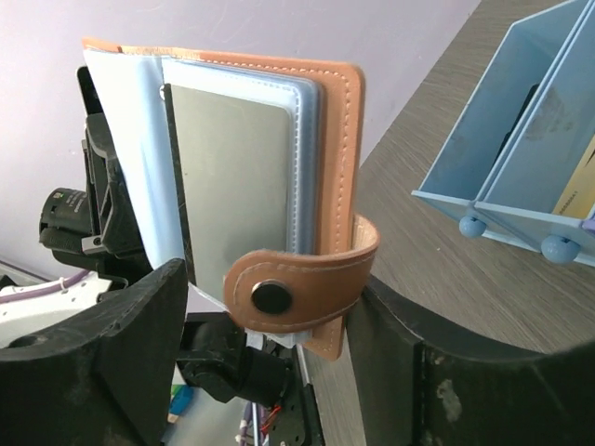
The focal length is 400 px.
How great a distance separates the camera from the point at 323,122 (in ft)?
0.339

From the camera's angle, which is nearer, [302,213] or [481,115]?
[302,213]

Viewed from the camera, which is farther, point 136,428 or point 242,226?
point 242,226

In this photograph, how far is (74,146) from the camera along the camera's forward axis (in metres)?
0.632

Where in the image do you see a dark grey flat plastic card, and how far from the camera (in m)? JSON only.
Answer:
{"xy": [238, 186], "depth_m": 0.126}

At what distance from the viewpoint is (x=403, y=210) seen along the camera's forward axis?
485mm

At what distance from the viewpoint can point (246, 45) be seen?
60.2cm

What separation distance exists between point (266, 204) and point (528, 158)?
0.763 ft

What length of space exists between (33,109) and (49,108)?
24 millimetres

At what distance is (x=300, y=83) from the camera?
9.9 centimetres

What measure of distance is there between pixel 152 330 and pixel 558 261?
25.1 cm

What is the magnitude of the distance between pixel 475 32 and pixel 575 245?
0.390 metres

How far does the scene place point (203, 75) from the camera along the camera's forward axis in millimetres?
119

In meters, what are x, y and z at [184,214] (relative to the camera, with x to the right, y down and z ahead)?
(-0.043, -0.003, 0.149)

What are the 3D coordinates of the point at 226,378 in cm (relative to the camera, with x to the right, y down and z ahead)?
(-8.0, 17.3, 44.0)

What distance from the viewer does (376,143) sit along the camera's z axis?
2.260 feet

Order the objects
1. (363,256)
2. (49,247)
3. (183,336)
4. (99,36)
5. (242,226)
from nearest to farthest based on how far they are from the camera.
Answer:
(363,256) → (242,226) → (49,247) → (183,336) → (99,36)

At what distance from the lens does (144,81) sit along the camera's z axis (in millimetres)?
137
